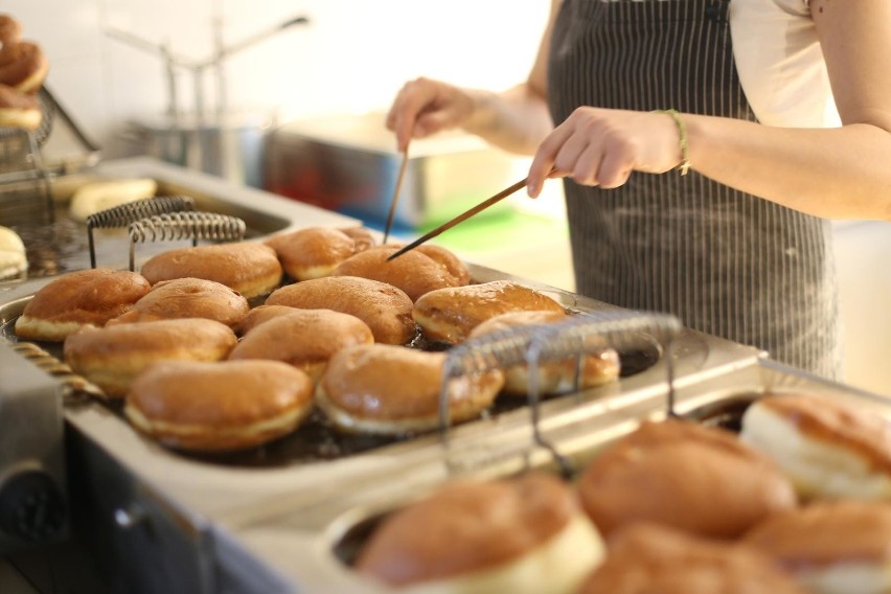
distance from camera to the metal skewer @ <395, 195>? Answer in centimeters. 127.5
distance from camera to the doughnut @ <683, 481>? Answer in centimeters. 82.7
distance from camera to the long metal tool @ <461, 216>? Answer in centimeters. 114.3
